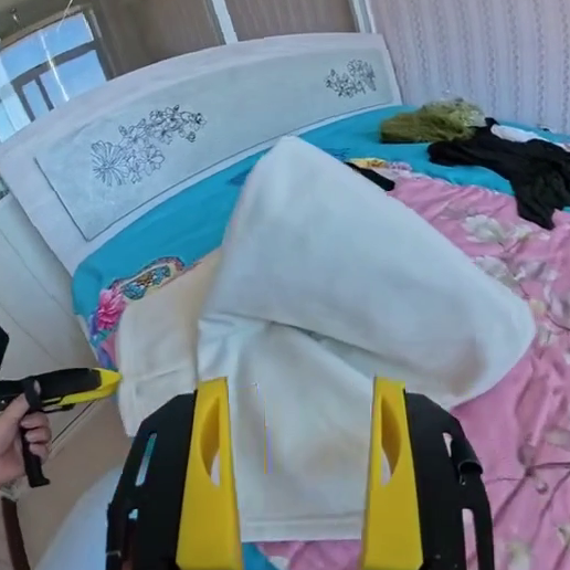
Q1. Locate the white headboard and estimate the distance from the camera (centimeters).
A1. (189, 136), 103.4 centimetres

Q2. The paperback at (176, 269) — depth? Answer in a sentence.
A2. No paperback in view, so I can't say.

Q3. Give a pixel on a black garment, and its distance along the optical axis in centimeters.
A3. (542, 169), 65.6 centimetres

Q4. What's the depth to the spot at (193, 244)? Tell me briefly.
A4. Roughly 73.6 centimetres.

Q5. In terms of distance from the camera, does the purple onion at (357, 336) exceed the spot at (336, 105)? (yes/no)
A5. I can't find the purple onion in this picture.

